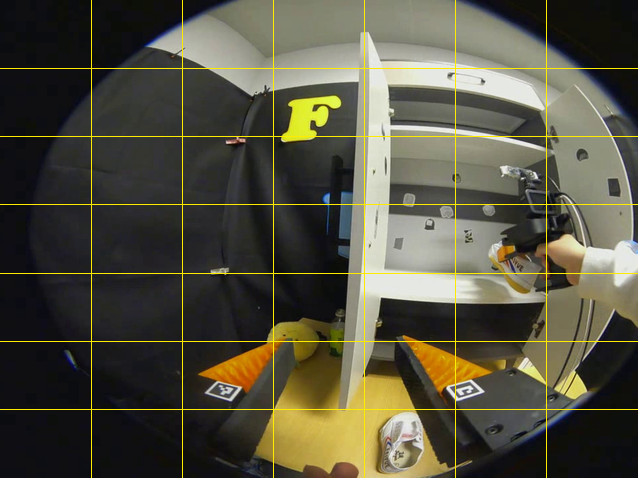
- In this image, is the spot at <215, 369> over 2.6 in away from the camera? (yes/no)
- yes
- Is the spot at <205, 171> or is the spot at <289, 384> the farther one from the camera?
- When the spot at <205, 171> and the spot at <289, 384> are compared by camera distance, the farther is the spot at <205, 171>.
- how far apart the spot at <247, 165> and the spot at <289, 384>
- Straight-line distance, the spot at <247, 165> to the spot at <289, 384>: 41.3 in.
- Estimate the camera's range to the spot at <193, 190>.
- The depth of the spot at <193, 190> is 29.8 in.
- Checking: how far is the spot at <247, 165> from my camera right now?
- The spot at <247, 165> appears at a camera distance of 38.4 in.
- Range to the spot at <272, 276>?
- Along the camera's viewing axis, the spot at <272, 276> is 38.5 in out.
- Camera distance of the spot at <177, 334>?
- The spot at <177, 334> sits 24.2 in from the camera.
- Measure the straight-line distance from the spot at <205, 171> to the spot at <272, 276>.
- The vector from the spot at <205, 171> to the spot at <272, 276> has a length of 24.9 in.
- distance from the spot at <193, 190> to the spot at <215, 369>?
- Measured point to point, the spot at <193, 190> and the spot at <215, 369> are 34.3 in apart.
